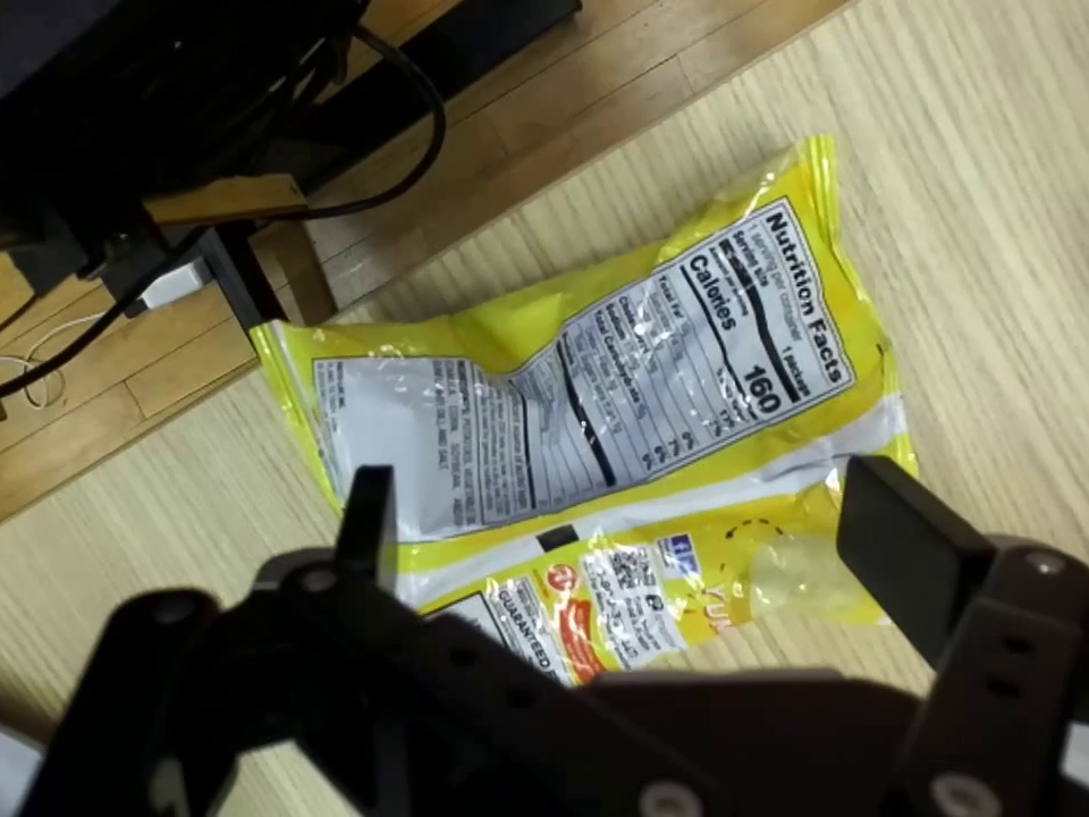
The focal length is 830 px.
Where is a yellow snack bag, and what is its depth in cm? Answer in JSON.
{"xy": [683, 375], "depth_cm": 20.2}
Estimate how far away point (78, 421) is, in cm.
107.1
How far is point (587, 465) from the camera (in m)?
0.207
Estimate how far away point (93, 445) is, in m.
1.075
